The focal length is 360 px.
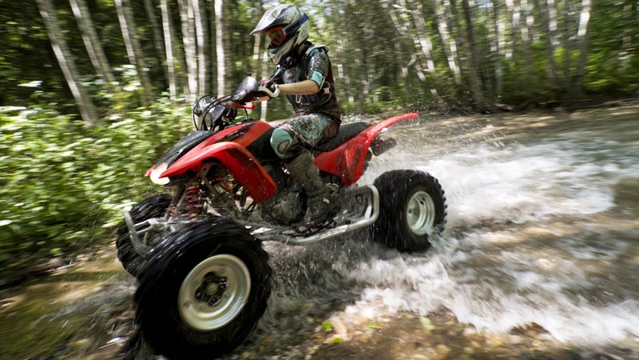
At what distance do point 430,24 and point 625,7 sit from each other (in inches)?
201

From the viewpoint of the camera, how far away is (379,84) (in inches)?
561

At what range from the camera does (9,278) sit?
3506 millimetres

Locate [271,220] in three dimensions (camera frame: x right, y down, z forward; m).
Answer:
(-0.37, 0.31, 2.81)

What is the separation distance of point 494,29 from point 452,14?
118 centimetres

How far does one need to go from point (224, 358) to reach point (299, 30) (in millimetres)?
2382

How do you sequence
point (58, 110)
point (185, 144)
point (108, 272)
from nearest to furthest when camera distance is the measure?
point (185, 144) → point (108, 272) → point (58, 110)

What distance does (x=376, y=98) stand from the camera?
1386cm

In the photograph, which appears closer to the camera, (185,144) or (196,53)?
(185,144)

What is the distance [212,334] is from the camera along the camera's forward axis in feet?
6.69

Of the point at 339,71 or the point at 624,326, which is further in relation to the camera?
the point at 339,71

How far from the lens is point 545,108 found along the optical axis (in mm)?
9375

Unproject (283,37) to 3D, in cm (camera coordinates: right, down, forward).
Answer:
(-28, -111, 283)

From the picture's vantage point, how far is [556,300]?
2352mm

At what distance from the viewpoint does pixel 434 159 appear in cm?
646

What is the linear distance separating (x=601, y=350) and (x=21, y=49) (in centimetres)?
922

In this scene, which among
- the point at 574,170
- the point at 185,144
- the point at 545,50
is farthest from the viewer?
the point at 545,50

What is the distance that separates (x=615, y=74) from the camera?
905 cm

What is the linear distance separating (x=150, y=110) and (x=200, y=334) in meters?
4.33

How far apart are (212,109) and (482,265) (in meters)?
2.49

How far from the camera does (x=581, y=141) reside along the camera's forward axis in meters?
5.99

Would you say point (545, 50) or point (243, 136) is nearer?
point (243, 136)

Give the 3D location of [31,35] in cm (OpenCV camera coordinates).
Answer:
(-545, -273, 687)
